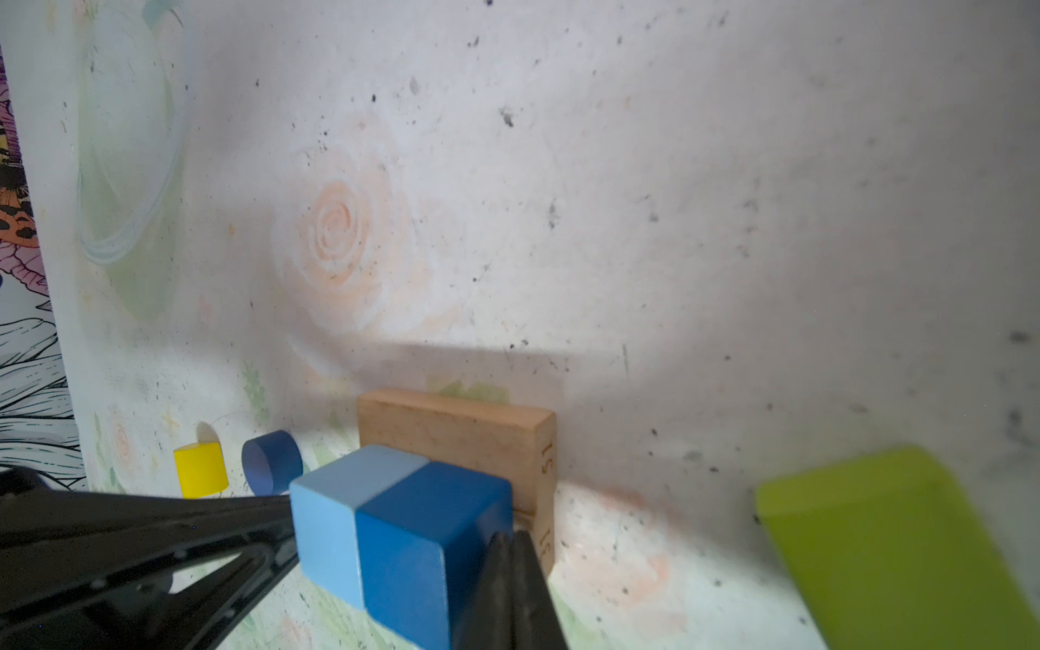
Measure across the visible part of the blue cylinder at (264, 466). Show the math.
Real size ≈ 2.9 cm
Edges: (244, 473), (300, 455)
Size in pixels = √((300 - 244)² + (473 - 455)²) = 59 px
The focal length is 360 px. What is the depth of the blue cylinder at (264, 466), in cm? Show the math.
Distance from the camera = focal length · real size / size in pixels = 360 · 2.9 / 59 = 17.7 cm
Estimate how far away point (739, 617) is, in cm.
9.3
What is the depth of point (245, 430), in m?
0.216
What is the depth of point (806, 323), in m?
0.078
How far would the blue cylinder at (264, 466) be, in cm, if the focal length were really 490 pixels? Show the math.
Distance from the camera = focal length · real size / size in pixels = 490 · 2.9 / 59 = 24.1 cm
